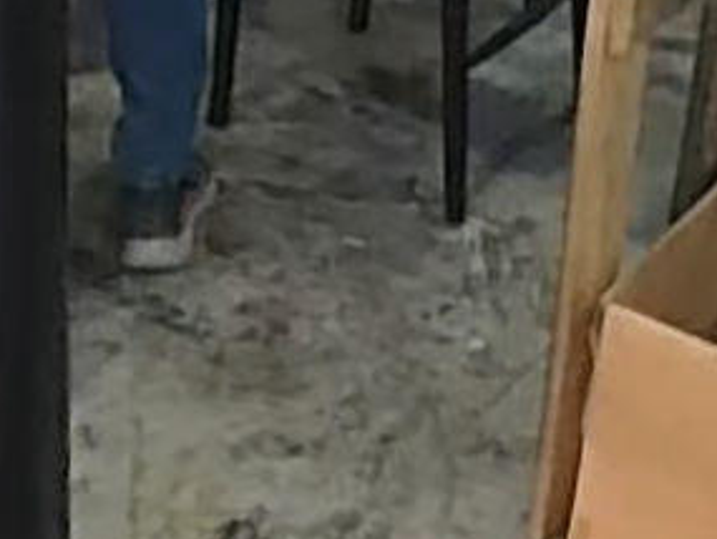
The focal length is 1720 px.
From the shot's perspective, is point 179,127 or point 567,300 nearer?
point 567,300

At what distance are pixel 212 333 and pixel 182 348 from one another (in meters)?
0.047

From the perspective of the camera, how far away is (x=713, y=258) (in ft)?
5.744

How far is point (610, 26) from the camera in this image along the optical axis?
1415 mm

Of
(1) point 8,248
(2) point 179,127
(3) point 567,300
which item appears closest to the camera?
(1) point 8,248

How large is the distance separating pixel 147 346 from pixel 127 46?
394mm

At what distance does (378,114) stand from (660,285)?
1.111 meters

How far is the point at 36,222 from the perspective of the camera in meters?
0.557

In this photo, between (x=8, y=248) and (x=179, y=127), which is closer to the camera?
(x=8, y=248)

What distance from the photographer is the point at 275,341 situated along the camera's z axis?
2.292 meters

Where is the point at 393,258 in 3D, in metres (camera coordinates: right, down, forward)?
(0.050, -0.016, 2.427)

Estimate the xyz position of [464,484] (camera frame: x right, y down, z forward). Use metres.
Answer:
(0.126, 0.256, 2.051)

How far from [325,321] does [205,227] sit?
0.912 feet

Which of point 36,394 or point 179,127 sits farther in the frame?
point 179,127

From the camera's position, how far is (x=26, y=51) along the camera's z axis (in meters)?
0.519

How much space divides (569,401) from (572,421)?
2.3 cm

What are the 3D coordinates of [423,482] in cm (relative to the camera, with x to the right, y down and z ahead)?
(7.9, 25.4, 206.2)

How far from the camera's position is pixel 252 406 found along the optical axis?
2.195m

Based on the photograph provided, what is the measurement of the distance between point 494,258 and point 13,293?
1.885 metres

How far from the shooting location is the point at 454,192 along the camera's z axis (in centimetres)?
253.9

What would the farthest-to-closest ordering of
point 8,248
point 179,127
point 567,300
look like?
point 179,127
point 567,300
point 8,248

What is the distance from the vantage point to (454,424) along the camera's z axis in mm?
2150

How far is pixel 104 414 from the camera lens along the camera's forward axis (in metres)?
2.161
